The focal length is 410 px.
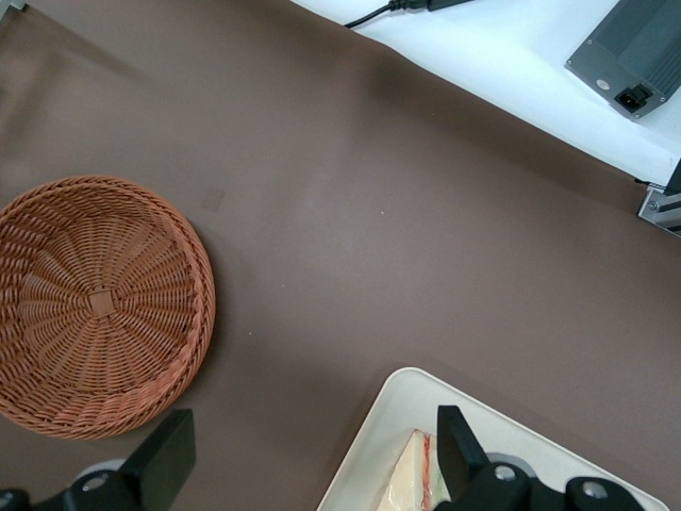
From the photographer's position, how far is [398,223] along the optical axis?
0.522 metres

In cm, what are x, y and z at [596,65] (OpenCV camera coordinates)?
(29.6, -23.0, 48.0)

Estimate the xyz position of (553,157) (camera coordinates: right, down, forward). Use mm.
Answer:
(270, -135, 528)

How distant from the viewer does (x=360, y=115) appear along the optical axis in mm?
534

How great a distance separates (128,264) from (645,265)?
64.5cm

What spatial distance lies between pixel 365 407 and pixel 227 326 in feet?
0.647

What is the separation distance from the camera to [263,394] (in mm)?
505

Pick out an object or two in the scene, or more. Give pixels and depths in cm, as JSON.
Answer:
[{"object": "sandwich", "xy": [410, 484], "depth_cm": 49.2}, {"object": "round reddish-brown wicker basket", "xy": [96, 303], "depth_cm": 50.1}]

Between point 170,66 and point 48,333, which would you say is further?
point 170,66

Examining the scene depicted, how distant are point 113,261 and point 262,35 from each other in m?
0.349

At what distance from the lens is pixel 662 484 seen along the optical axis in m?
0.493

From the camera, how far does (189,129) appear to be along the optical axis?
534mm

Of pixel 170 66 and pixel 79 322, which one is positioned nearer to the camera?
pixel 79 322

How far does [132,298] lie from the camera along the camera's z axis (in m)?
0.501

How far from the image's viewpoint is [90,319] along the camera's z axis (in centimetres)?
49.9

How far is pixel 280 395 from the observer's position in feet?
1.657

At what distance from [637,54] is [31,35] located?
748 mm
